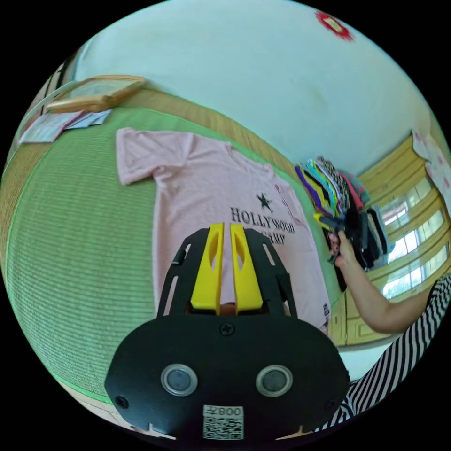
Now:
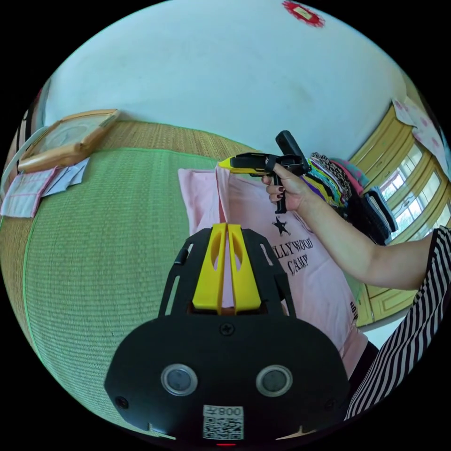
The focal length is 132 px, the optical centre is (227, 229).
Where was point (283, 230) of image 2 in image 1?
[265, 206]
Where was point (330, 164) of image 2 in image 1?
[333, 170]
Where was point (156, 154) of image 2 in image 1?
[168, 118]
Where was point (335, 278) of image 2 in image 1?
[312, 271]
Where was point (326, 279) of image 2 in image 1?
[301, 267]
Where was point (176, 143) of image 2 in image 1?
[187, 114]
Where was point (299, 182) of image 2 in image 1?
moved
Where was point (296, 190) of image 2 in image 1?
moved
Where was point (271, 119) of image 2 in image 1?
[283, 114]
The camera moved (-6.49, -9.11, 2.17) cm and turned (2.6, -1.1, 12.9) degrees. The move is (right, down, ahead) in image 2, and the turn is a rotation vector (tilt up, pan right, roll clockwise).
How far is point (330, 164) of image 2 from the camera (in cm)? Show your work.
In image 1: (333, 170)
Lens distortion: too large to triangulate
Depth: about 69.8 cm
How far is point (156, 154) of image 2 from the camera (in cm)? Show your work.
In image 1: (168, 118)
Lens distortion: too large to triangulate
Depth: about 35.4 cm
